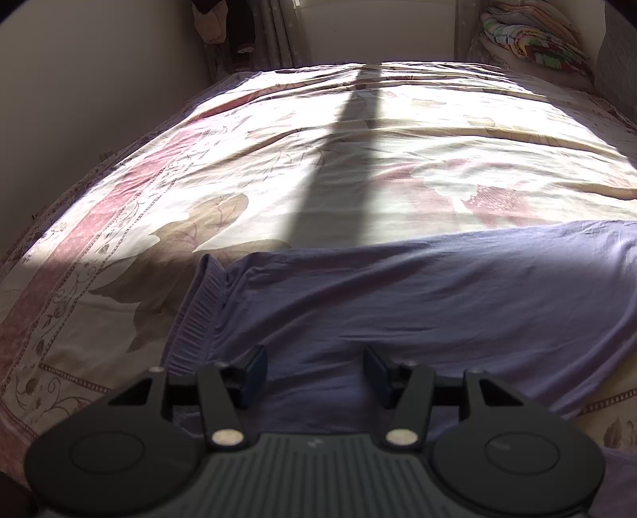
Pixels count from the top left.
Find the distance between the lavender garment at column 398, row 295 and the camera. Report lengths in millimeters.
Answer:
192 mm
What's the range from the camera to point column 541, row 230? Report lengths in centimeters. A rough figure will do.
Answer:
22 cm
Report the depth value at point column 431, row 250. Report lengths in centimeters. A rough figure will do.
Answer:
22 cm
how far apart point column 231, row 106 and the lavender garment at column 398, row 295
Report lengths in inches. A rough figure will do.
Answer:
31 in
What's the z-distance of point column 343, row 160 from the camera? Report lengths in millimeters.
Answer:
346 mm
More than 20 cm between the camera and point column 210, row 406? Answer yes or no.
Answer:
no
